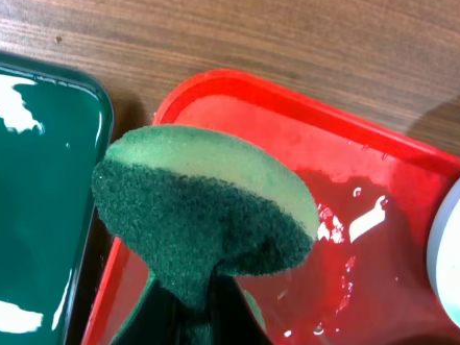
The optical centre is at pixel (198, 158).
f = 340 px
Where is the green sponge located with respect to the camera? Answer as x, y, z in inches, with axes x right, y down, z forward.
(0.1, 0.4, 2.9)
